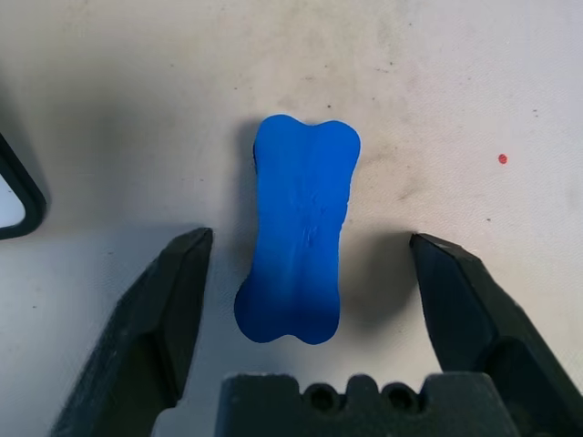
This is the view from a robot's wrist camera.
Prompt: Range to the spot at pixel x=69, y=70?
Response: 128 millimeters

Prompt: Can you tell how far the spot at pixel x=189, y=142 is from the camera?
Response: 128 millimeters

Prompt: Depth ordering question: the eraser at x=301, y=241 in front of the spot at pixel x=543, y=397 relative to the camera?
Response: no

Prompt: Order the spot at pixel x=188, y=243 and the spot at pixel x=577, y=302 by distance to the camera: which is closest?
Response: the spot at pixel x=188, y=243

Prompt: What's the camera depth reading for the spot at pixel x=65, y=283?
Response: 127 millimeters

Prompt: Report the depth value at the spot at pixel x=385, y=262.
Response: 129 millimeters

